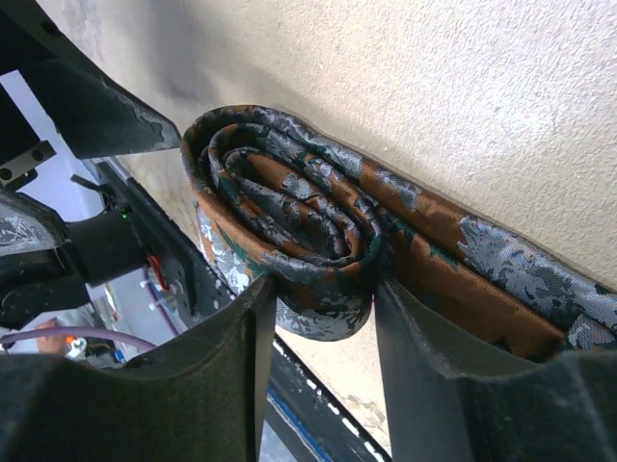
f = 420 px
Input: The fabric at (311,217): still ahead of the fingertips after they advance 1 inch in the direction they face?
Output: nope
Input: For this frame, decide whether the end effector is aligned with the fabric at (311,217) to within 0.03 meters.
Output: yep
